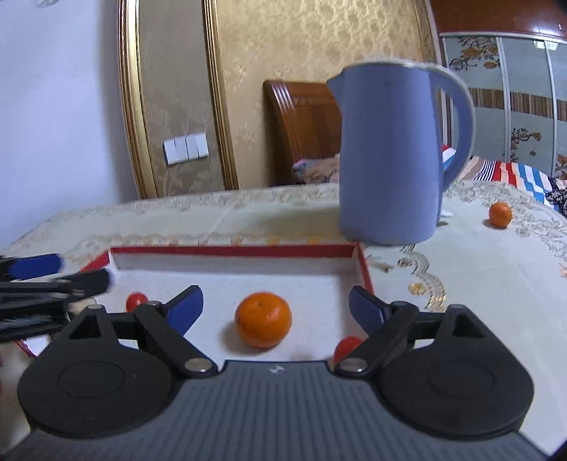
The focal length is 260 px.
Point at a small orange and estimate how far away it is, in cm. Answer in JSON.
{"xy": [262, 317], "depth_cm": 18.3}
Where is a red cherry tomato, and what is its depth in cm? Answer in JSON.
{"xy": [347, 344], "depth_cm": 15.7}
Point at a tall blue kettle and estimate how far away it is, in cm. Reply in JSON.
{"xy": [392, 183], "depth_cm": 29.7}
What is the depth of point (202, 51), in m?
0.890
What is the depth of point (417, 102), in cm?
26.1
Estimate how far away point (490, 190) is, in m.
0.455
